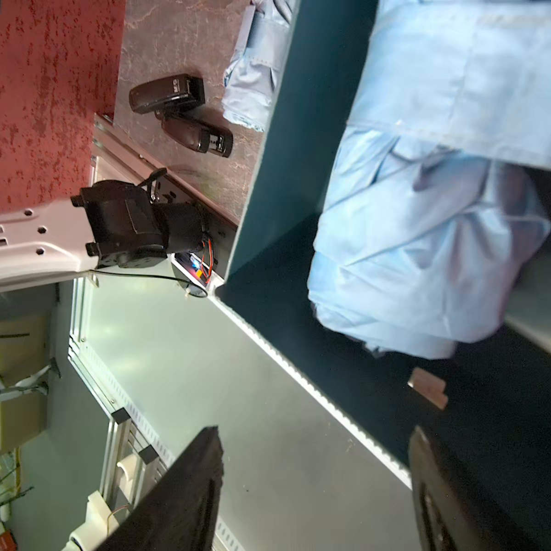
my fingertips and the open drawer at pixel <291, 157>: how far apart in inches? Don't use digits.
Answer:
four inches
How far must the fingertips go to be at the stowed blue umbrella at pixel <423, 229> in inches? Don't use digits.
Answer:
three inches
